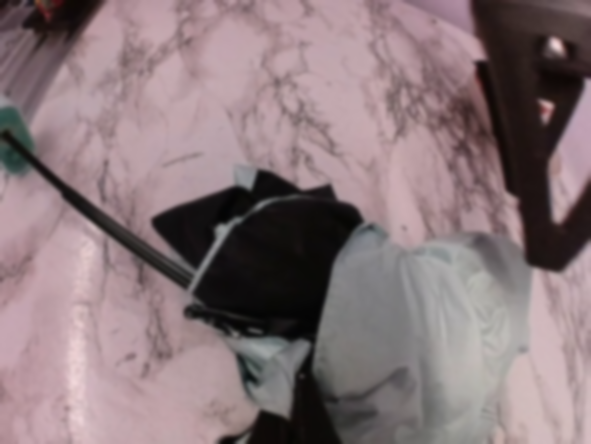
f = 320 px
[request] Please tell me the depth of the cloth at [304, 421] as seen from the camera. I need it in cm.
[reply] I'd estimate 6.4 cm.
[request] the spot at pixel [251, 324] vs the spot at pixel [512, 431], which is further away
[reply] The spot at pixel [512, 431].
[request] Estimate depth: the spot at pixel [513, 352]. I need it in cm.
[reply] 9.9 cm, roughly.
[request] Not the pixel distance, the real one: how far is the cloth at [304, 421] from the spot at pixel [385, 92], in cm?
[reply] roughly 30.0 cm
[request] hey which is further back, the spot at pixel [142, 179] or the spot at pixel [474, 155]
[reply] I'd go with the spot at pixel [474, 155].
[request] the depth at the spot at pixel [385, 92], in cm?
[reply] The depth is 29.0 cm.
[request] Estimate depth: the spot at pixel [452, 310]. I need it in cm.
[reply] Approximately 10.1 cm.
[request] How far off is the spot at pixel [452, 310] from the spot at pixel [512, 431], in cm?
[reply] 19.8 cm or so.
